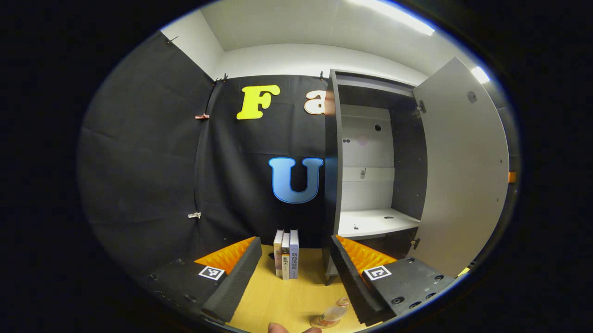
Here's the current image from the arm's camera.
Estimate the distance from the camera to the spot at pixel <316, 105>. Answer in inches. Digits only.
34.6
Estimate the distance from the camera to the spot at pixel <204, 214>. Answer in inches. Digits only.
30.8
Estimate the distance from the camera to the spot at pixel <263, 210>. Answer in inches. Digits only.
32.5
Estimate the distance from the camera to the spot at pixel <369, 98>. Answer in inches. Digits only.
20.7
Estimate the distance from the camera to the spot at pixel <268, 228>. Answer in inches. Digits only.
32.4
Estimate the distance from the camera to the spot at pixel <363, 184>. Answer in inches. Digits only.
25.0
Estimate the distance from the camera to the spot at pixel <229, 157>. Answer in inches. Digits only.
32.6
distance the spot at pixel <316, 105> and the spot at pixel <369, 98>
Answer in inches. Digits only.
16.4
